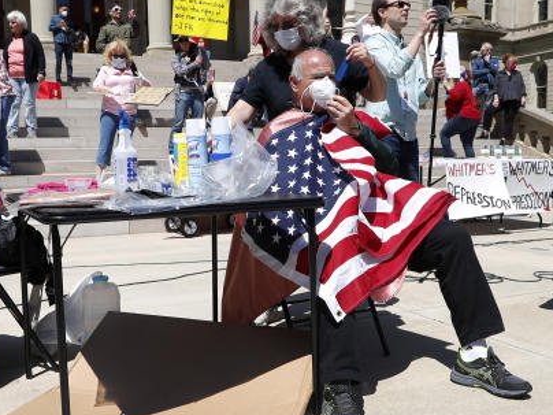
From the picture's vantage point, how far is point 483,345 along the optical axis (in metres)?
2.78

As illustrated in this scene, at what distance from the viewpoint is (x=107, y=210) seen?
201 cm

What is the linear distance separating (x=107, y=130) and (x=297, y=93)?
21.7 ft

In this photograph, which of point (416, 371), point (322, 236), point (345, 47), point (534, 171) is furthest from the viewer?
point (534, 171)

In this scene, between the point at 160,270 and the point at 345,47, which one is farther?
the point at 160,270

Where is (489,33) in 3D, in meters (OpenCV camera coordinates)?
(6.93, -5.62, 21.00)

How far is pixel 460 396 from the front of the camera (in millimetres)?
2692

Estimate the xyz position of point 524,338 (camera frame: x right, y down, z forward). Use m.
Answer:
(1.37, 0.73, 3.51)

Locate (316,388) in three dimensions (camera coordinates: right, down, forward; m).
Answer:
(0.16, 0.73, 2.55)

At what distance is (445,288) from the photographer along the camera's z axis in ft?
8.99

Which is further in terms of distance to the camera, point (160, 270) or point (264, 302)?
point (160, 270)

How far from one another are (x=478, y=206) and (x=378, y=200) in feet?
18.4

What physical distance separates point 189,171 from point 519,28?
36.9m

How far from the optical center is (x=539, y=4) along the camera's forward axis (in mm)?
35155

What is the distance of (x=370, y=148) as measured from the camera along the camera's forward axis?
2.91 m

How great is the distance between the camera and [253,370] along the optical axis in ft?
8.96

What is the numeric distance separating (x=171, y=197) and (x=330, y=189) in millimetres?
669

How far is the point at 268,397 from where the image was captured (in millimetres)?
2508

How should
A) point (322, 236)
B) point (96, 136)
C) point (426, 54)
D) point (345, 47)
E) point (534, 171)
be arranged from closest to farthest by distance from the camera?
point (322, 236) < point (345, 47) < point (426, 54) < point (534, 171) < point (96, 136)

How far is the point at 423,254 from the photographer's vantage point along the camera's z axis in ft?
8.98

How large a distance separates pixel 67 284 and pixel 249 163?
2.92 metres

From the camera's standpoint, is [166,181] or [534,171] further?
[534,171]

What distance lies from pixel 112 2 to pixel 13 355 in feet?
63.2
